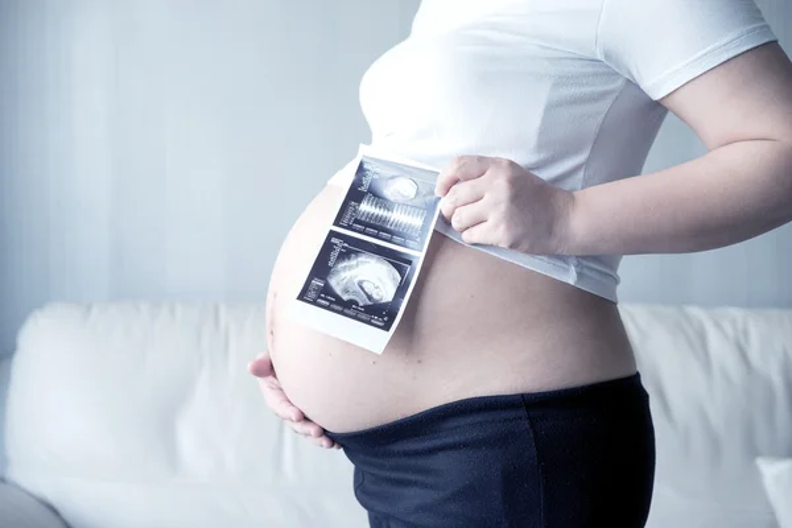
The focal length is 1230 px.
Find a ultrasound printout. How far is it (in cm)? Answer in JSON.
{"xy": [371, 251], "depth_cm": 103.3}
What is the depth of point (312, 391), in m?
1.105
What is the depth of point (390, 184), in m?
1.055
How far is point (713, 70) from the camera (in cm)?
92.7
